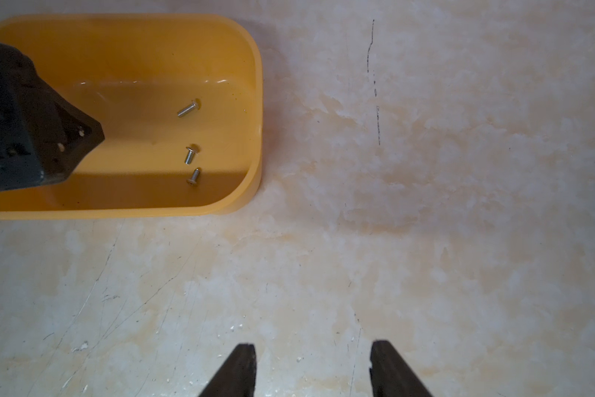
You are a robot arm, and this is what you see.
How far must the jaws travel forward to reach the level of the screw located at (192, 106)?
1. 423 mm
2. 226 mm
2.
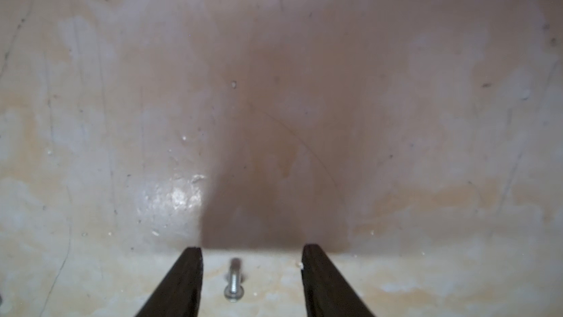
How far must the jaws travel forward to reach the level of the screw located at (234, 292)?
6 mm
